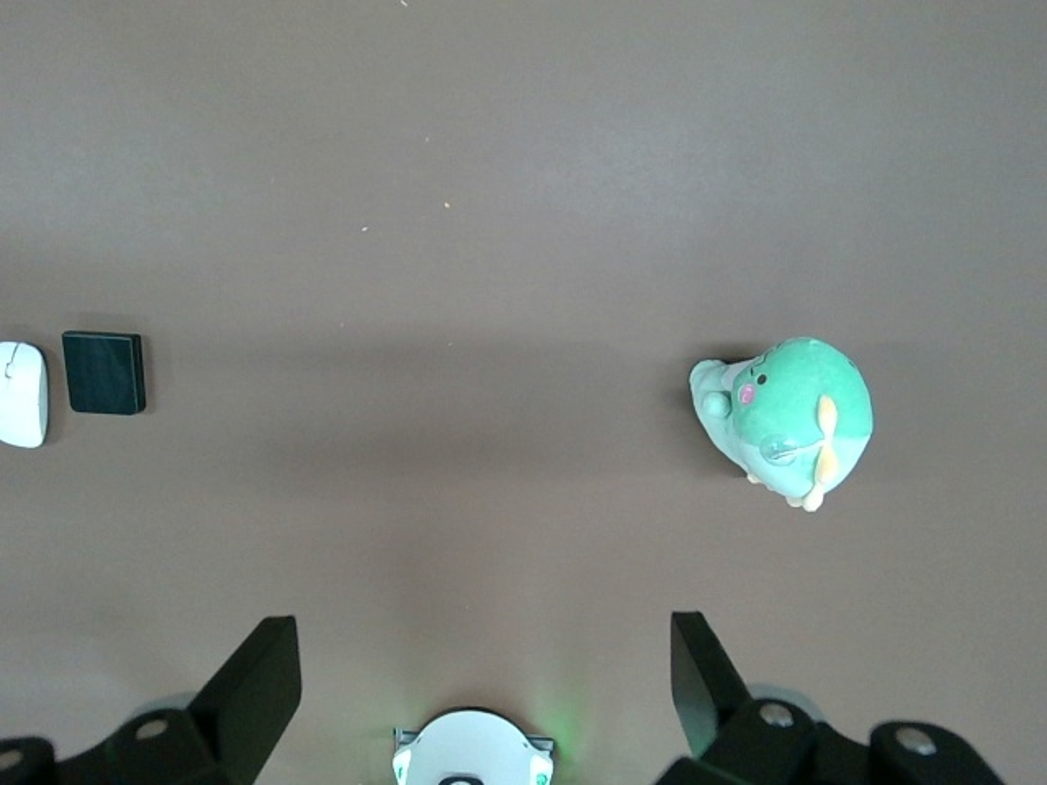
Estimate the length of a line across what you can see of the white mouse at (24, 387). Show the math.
True span: about 11.1 cm
Edges: (24, 344), (24, 447)
Apparent span = 447 - 344 = 103 px
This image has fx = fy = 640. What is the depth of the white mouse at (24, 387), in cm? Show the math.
Distance = focal length * true span / apparent span = 640 * 11.1 / 103 = 69.0 cm
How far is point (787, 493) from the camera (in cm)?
49.4
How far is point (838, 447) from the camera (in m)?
0.457
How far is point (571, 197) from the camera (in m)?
0.598
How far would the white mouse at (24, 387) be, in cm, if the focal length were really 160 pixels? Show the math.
Distance = focal length * true span / apparent span = 160 * 11.1 / 103 = 17.2 cm
